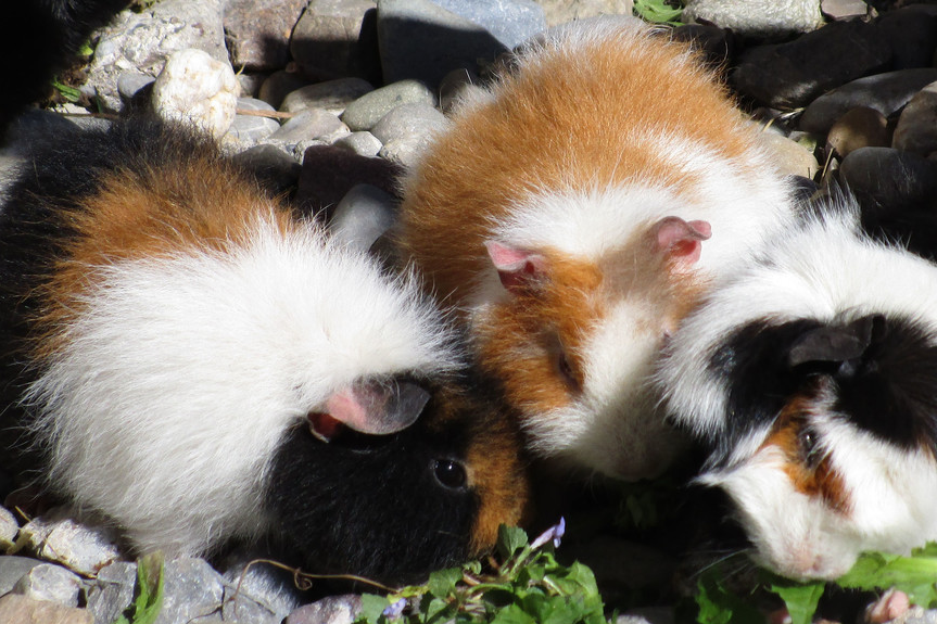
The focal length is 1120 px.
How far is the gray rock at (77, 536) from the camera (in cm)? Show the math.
Edges: (31, 521), (126, 559)
Physical span: about 25.9 cm
Span in the image = sqrt((126 - 31)^2 + (559 - 521)^2) = 102 px
Depth = focal length * physical span / span in the image = 1120 * 25.9 / 102 = 284.4 cm
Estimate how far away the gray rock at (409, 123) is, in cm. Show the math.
Edges: (370, 130), (449, 120)
Physical span: about 33.0 cm
Span in the image = sqrt((449 - 370)^2 + (130 - 120)^2) = 80 px
Depth = focal length * physical span / span in the image = 1120 * 33.0 / 80 = 462.0 cm
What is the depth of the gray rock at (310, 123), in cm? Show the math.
Edges: (270, 138), (350, 131)
Physical span: about 34.3 cm
Span in the image = sqrt((350 - 270)^2 + (138 - 131)^2) = 80 px
Depth = focal length * physical span / span in the image = 1120 * 34.3 / 80 = 480.2 cm
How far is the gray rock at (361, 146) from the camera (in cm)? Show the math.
Edges: (336, 140), (379, 156)
Physical span: about 18.2 cm
Span in the image = sqrt((379 - 336)^2 + (156 - 140)^2) = 46 px
Depth = focal length * physical span / span in the image = 1120 * 18.2 / 46 = 443.1 cm
